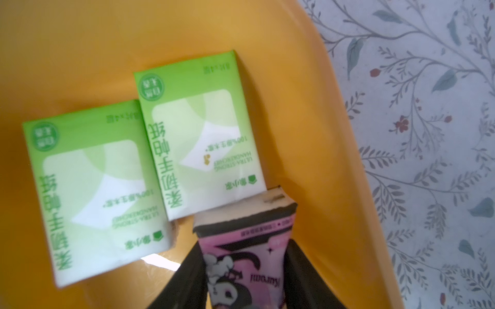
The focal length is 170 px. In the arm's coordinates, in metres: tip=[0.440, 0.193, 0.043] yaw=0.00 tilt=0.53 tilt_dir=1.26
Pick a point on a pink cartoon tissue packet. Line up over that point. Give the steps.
Pink cartoon tissue packet: at (241, 267)
Going straight down, the gripper lands at: (246, 250)
Gap right in the picture ~ -0.006 m
Gap up in the picture ~ 0.004 m
Picture right, in the arm's axes = (cos(yaw), sin(yaw)) = (cos(0.00), sin(0.00)) = (1.000, 0.000)
Picture up, in the arm's axes = (-sin(yaw), cos(yaw)) = (0.000, 1.000)
Move = gap right * picture right + gap up * picture up = -0.006 * (1.000, 0.000) + 0.004 * (0.000, 1.000) = (-0.006, 0.004) m
Goal = tip + move = (0.440, 0.193) + (-0.006, 0.004) = (0.434, 0.197) m
Distance to move = sqrt((-0.006)**2 + 0.004**2) = 0.007 m
Lined up to begin with (within 0.02 m)? 0.007 < 0.02, so yes
